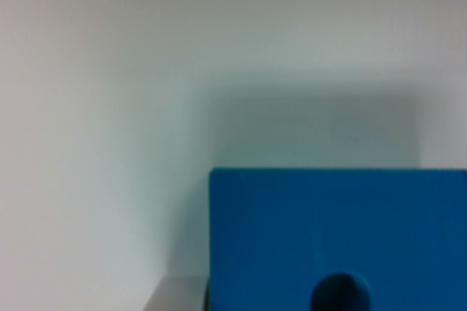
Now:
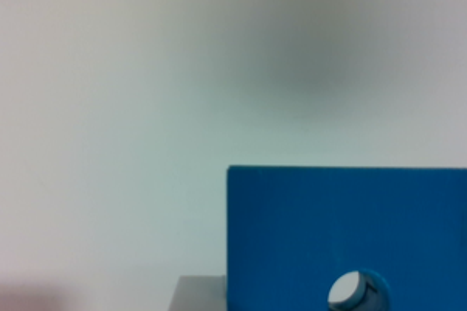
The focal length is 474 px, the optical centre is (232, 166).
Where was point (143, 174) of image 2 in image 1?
[91, 215]
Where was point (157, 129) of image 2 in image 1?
[113, 141]
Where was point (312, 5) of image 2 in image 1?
out of view
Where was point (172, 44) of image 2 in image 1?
[137, 1]
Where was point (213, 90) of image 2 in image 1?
[204, 77]
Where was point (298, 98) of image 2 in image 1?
[342, 89]
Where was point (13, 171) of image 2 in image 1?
out of view
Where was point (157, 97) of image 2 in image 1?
[112, 88]
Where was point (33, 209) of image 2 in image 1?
out of view
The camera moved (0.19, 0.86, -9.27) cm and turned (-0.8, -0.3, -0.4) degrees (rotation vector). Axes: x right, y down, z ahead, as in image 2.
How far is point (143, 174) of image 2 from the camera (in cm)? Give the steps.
In image 1: (91, 215)
Lens distortion: small
Without the rotation = (91, 215) rotated by (0.8, 0.3, 0.4) degrees = (94, 207)
Disparity in x = 94 - 143 = -49 px
Pixels from centre = 94 - 232 = -138 px
Depth = (focal length × move right - pixels from centre × move ahead) / disparity = (474 × 0.19 - (-138) × (-9.27)) / (-49) = (90.06 - 1279.26) / (-49) = -1189.2 / (-49) = 24.3 cm
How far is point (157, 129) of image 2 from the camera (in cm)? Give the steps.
In image 1: (113, 141)
Lens distortion: small
Without the rotation = (113, 141) rotated by (0.8, 0.3, 0.4) degrees = (116, 134)
Disparity in x = 116 - 157 = -41 px
Pixels from centre = 116 - 232 = -116 px
Depth = (focal length × move right - pixels from centre × move ahead) / disparity = (474 × 0.19 - (-116) × (-9.27)) / (-41) = (90.06 - 1075.32) / (-41) = -985.26 / (-41) = 24.0 cm
